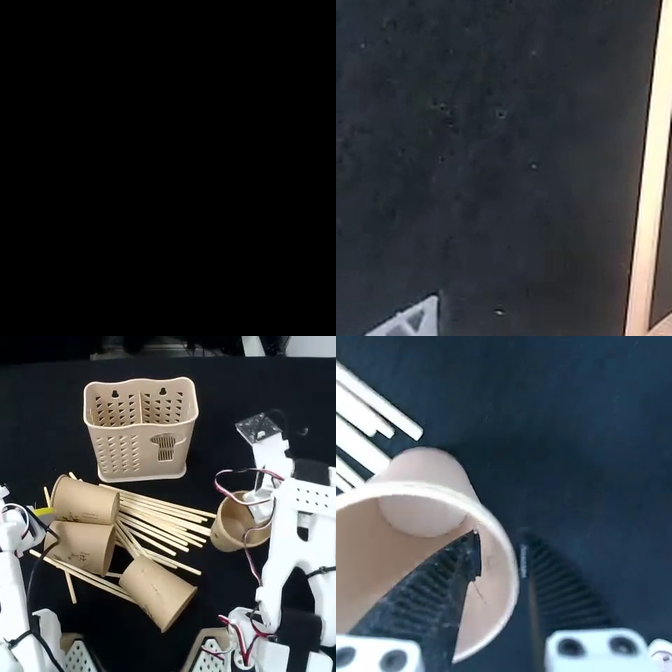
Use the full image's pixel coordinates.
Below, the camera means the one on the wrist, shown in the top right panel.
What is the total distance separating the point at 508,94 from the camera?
192 mm

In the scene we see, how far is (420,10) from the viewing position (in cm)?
19.2

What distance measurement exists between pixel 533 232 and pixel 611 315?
29mm

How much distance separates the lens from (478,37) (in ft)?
0.633

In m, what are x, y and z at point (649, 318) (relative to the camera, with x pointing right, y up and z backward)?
(0.037, -0.038, -0.189)

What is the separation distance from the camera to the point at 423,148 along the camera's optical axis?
0.622ft

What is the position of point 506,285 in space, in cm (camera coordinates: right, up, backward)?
(0.1, -2.9, -18.8)

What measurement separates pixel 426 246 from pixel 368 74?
4.5 centimetres

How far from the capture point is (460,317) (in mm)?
187

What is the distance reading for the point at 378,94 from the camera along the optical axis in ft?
0.624

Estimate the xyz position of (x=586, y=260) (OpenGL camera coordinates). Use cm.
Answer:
(2.1, -2.3, -19.0)

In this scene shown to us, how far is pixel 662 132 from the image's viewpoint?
19.4cm

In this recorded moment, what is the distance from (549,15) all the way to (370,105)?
0.166 ft

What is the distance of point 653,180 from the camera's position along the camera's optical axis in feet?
0.633

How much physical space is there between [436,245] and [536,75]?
50mm

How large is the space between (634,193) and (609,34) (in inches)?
1.63

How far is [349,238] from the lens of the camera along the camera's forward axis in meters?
0.187
